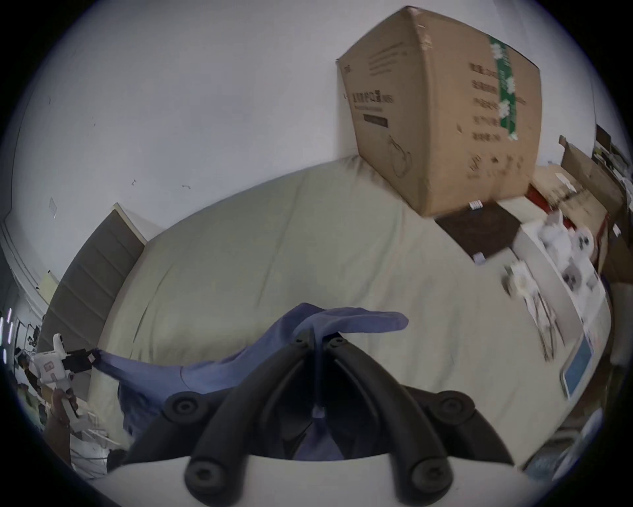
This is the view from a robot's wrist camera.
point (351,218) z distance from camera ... 48.7cm.
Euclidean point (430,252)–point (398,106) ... 36.7cm.
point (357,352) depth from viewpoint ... 8.0cm.
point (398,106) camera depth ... 34.5cm.
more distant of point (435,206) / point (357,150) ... Point (357,150).
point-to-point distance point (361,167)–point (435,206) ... 41.6cm.
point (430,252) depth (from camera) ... 34.6cm.
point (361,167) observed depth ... 72.4cm.
